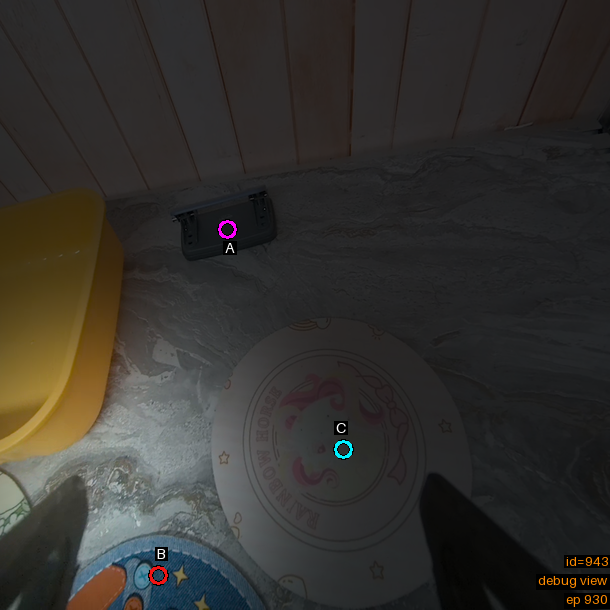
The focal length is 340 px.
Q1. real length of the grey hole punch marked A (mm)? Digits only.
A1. 105

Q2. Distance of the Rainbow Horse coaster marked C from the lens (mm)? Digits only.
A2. 245

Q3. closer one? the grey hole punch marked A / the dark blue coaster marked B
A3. dark blue coaster

